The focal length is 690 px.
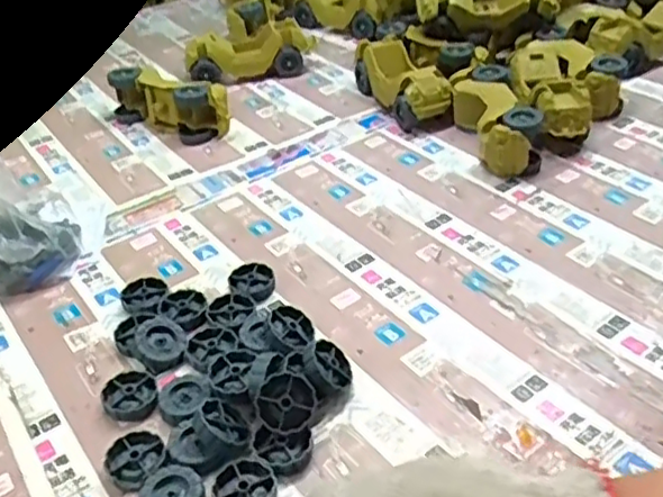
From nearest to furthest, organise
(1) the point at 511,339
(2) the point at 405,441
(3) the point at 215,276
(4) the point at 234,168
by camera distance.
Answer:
(2) the point at 405,441
(1) the point at 511,339
(3) the point at 215,276
(4) the point at 234,168

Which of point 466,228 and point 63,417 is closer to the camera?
point 63,417

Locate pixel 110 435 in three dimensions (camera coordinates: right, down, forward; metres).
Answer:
(-0.152, 0.128, 0.476)

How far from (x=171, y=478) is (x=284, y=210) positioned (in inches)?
12.24

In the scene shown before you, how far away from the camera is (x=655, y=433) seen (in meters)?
0.452

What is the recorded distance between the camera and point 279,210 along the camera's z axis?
68.6 centimetres

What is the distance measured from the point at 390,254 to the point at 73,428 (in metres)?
0.294

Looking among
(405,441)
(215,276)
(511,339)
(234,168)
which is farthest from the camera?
(234,168)

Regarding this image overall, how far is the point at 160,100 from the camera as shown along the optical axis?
0.821 meters

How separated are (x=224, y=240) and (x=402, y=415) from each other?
10.29 inches

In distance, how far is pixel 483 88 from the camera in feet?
2.386

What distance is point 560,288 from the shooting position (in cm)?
56.1

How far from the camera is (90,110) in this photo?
2.943 ft

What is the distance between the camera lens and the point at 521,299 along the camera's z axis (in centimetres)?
56.0

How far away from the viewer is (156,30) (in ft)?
3.620

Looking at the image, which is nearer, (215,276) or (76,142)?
(215,276)

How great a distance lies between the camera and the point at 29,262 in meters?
0.598

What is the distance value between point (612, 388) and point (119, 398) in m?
0.344

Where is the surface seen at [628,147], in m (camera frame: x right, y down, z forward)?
(0.305, -0.103, 0.712)

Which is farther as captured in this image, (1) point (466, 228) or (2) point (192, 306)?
(1) point (466, 228)

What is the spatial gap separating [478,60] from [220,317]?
457mm

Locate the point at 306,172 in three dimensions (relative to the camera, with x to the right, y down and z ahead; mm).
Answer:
(-27, -80, 737)

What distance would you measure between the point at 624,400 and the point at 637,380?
0.075 ft
